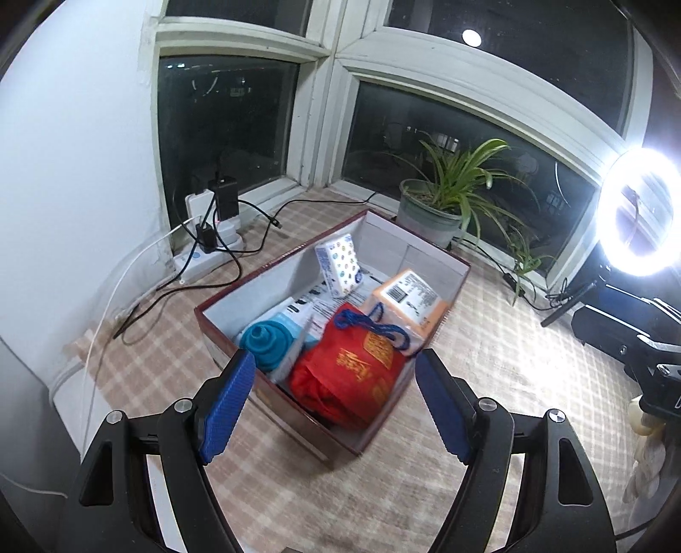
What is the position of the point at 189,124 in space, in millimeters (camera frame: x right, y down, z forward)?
(-235, -253, 315)

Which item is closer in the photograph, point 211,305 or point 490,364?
point 211,305

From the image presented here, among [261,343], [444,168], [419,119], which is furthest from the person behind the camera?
[419,119]

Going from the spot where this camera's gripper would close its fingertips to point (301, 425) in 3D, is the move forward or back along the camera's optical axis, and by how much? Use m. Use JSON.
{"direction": "forward", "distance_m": 0.053}

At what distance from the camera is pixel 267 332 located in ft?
0.85

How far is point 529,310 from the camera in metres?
0.46

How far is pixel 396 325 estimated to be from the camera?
267 mm

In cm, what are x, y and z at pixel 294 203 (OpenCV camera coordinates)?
(-9.7, -18.7, 59.3)

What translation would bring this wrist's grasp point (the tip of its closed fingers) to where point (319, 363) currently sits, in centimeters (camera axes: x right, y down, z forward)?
(-1.5, 3.6, 9.3)

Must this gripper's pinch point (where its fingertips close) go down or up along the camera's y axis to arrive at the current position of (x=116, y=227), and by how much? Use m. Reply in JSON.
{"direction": "up", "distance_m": 0.104}

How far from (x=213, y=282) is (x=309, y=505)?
32.9 cm

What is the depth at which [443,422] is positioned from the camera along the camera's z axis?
0.253 feet

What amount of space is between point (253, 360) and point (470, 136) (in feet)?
1.99

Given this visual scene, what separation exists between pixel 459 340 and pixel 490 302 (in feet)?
0.48

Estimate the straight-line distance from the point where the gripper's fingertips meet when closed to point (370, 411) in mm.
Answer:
136

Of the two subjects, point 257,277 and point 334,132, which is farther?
point 334,132

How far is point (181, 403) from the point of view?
6.9 centimetres

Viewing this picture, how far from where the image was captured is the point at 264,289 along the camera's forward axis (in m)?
0.29

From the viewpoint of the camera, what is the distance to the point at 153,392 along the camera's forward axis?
0.23 m

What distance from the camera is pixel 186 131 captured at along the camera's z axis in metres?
0.32

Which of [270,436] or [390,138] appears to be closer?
[270,436]

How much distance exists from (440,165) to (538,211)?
28.2cm

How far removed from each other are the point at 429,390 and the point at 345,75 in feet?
2.10

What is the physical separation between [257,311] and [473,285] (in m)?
0.42

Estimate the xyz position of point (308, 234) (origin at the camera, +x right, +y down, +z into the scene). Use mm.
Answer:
(-54, -94, 505)

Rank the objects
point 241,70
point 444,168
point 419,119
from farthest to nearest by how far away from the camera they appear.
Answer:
point 419,119 → point 444,168 → point 241,70

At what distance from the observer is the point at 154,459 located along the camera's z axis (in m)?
0.18
